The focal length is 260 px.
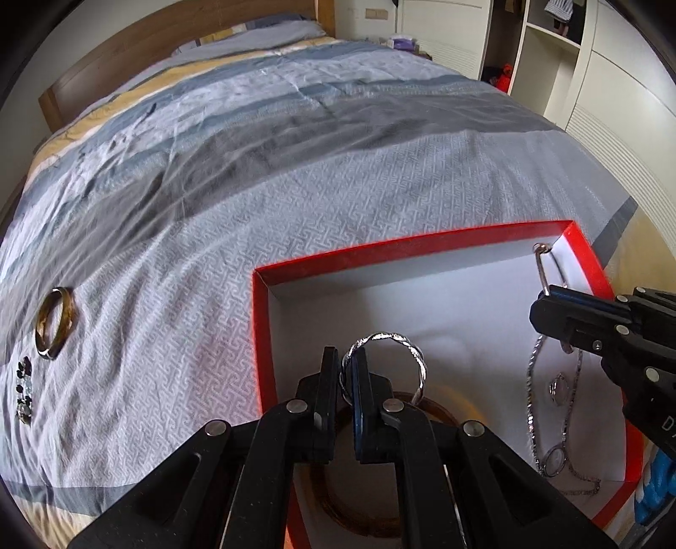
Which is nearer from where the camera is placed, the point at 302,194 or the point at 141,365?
the point at 141,365

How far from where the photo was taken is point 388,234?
0.531 ft

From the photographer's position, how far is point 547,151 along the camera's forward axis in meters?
0.238

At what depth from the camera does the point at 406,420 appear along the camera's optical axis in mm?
70

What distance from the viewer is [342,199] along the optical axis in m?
0.178

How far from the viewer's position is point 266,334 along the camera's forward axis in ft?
0.344

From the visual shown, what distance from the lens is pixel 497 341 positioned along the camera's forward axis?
0.127 m

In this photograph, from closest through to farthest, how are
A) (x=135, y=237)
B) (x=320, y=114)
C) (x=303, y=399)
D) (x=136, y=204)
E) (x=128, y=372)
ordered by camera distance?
(x=303, y=399) < (x=128, y=372) < (x=135, y=237) < (x=136, y=204) < (x=320, y=114)

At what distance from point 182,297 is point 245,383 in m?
0.073

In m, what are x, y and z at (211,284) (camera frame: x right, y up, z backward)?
(-0.083, 0.002, -0.149)

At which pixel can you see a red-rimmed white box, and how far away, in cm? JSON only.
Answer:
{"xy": [423, 247], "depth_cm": 12.1}

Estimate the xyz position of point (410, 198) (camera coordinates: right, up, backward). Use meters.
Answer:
(0.048, 0.065, -0.176)

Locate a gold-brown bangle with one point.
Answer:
(55, 323)

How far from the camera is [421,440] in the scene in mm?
61

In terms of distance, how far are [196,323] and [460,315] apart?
15.3 cm

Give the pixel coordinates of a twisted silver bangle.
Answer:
(402, 340)

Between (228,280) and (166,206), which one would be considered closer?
(228,280)

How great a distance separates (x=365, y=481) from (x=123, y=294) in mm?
205

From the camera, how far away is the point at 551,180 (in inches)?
7.86
